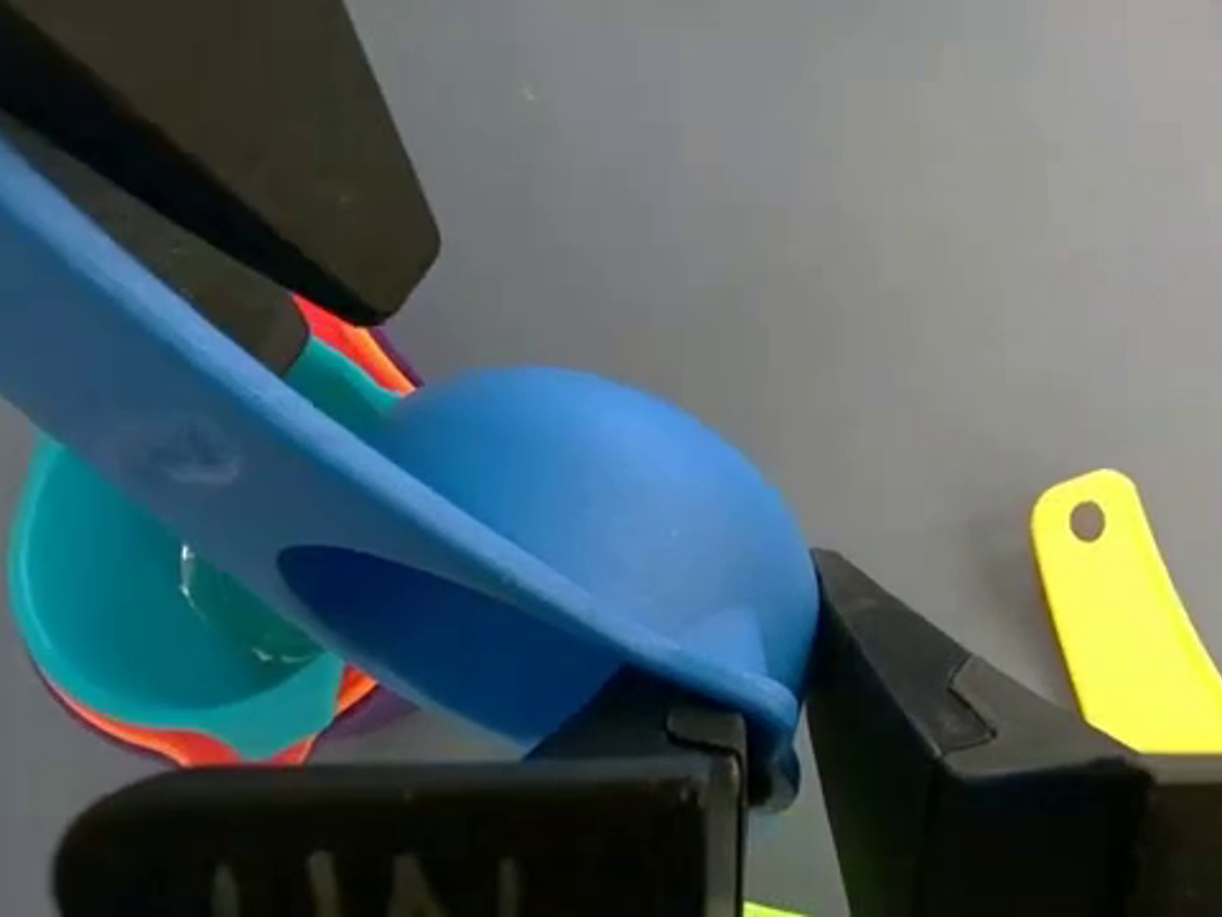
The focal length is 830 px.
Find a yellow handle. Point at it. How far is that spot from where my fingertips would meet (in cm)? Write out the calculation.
Where the fingertips would meet: pixel (794, 596), depth ≈ 10.9 cm
Yellow handle: pixel (1129, 612), depth ≈ 20.0 cm
Forward = object depth − fingertip depth = 20.0 − 10.9 = 9.1 cm
Right of the fingertips ≈ 9.0 cm
Down from the fingertips ≈ 2.0 cm
Total distance = √(forward² + right² + down²) = √(9.1² + 9.0² + 2.0²) = 13.0 cm
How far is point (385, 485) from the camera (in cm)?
6.1
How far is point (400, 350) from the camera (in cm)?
22.5
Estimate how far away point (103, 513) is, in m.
0.158
